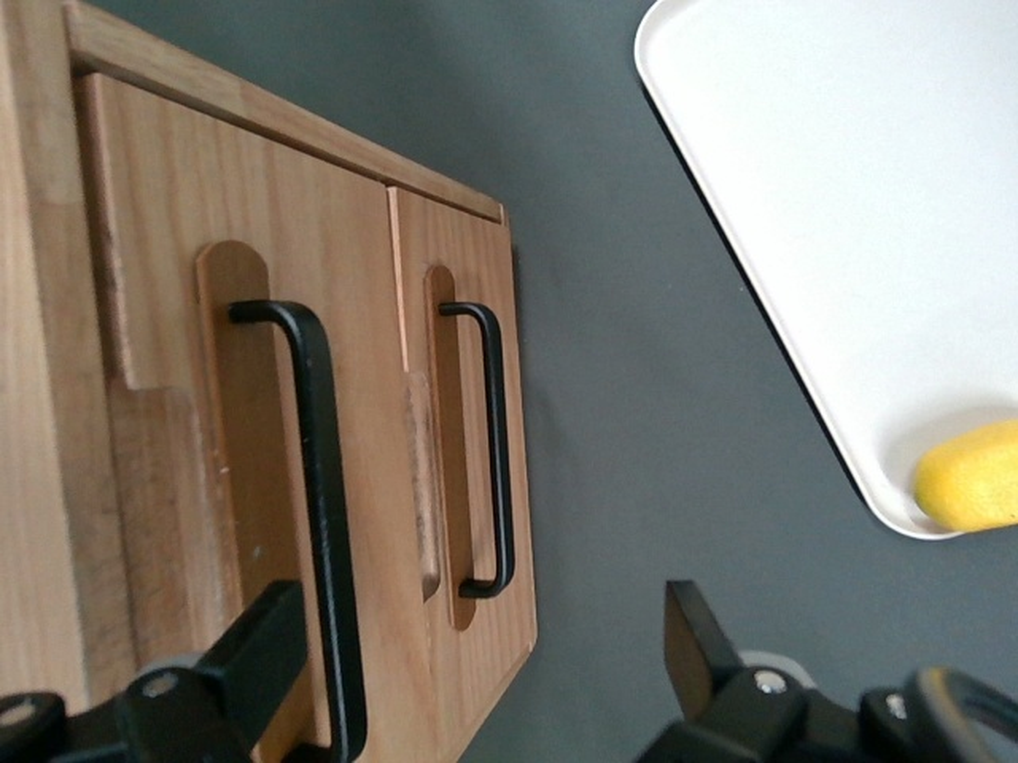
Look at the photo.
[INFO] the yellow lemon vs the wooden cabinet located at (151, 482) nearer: The wooden cabinet.
